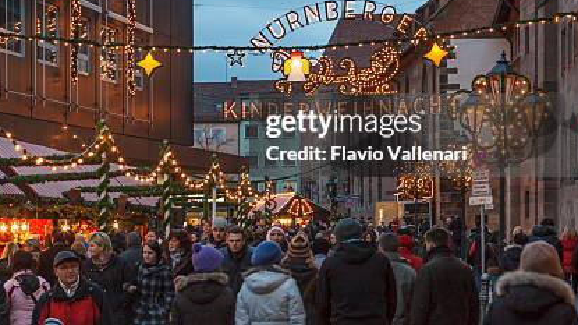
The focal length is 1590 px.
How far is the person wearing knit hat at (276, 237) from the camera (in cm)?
1834.4
